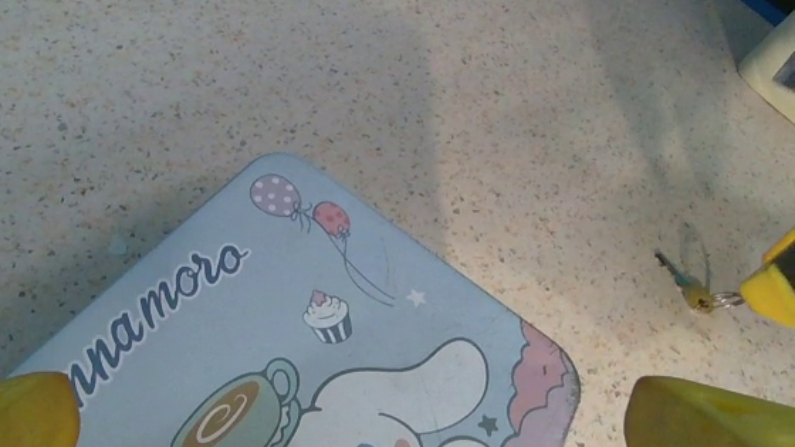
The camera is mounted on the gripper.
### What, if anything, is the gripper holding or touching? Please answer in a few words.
Nothing; the gripper is empty.

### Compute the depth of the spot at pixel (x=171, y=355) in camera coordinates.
14.3 centimeters

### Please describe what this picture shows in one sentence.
The picture shows a light blue mat or board decorated with a white cartoon character, balloons, a cupcake and a cup, lying on a speckled surface near some keys and a yellow and black object, with two yellow gripper fingers at the lower edges.

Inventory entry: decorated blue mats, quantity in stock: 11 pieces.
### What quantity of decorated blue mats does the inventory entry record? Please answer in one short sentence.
The entry records 11 pieces.

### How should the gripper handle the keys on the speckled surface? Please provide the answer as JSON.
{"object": "keys", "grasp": "pinch the keys or their ring from above", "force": "gentle but firm", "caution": "check whether they are attached to the yellow and black object before lifting"}

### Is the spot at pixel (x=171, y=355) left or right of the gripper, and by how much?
4.6 centimeters left

